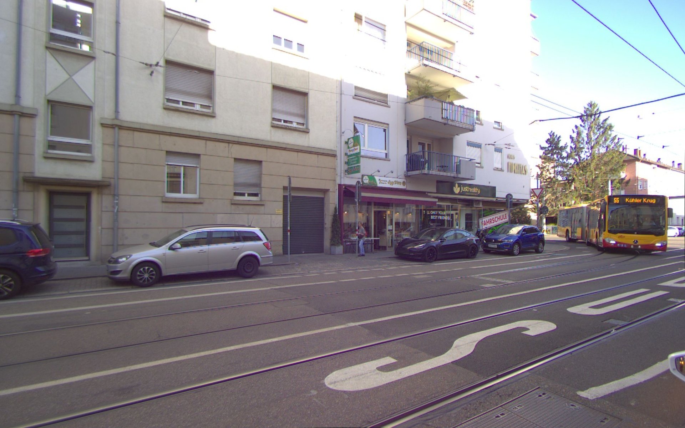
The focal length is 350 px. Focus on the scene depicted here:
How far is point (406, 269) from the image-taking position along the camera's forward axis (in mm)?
11468

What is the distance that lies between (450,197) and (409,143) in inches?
193

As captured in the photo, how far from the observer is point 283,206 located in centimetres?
1576

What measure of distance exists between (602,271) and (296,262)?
9867mm

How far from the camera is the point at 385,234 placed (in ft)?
63.4

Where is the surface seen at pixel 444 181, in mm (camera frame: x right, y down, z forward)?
(6078, -2039, 21405)

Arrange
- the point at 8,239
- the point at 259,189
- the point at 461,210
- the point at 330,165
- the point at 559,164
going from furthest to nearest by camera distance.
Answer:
the point at 559,164 → the point at 461,210 → the point at 330,165 → the point at 259,189 → the point at 8,239

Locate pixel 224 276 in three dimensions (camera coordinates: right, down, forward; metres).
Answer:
(-3.52, 1.70, 10.26)

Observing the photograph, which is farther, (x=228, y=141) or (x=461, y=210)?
(x=461, y=210)

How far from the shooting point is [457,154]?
22.1 m

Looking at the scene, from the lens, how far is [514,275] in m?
9.64

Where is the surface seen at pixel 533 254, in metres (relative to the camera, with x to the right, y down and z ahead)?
(8.88, 1.74, 16.55)

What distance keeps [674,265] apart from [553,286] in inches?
294

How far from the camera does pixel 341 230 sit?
16973 mm

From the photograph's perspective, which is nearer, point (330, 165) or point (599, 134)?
point (330, 165)

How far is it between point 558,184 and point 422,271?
68.9 metres

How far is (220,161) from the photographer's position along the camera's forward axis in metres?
13.9

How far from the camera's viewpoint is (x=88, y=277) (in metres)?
9.48

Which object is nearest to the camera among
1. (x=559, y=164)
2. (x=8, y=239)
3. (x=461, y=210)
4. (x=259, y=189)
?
(x=8, y=239)

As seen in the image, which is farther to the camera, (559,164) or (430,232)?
(559,164)

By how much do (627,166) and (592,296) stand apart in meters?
67.9

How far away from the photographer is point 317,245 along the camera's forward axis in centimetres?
1675

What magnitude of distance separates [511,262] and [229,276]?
9.95 meters
